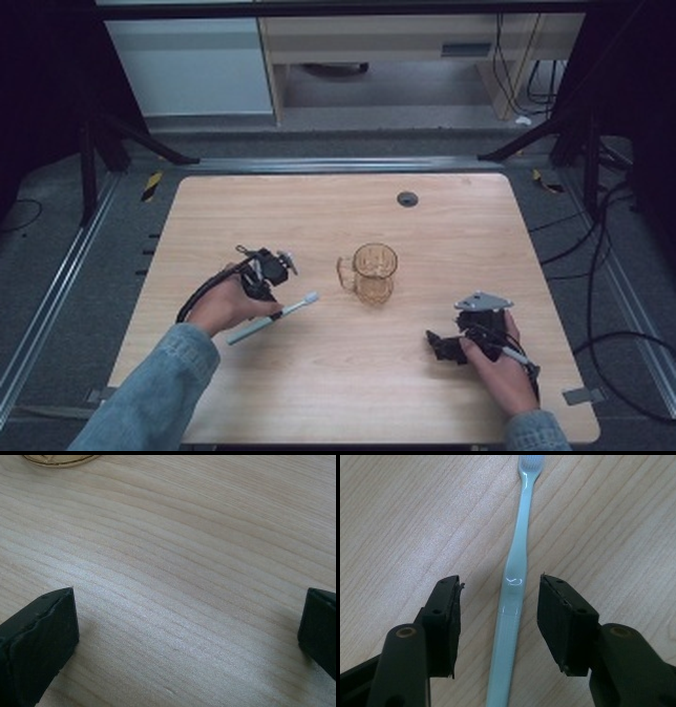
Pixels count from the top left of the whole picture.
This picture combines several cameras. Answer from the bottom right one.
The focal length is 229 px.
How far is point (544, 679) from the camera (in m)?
0.137
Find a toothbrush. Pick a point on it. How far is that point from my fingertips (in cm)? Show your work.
Where the fingertips would meet: at (495, 596), depth ~ 11.4 cm
Toothbrush: at (514, 585), depth ~ 12.6 cm
Ahead = object depth - fingertip depth = 12.6 - 11.4 = 1.2 cm
Right of the fingertips ~ 1.1 cm
Down from the fingertips ~ -0.5 cm
Total distance = sqrt(ahead**2 + right**2 + down**2) = sqrt(1.2**2 + 1.1**2 + (-0.5)**2) = 1.7 cm
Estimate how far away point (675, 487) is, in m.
0.117
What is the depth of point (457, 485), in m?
0.125
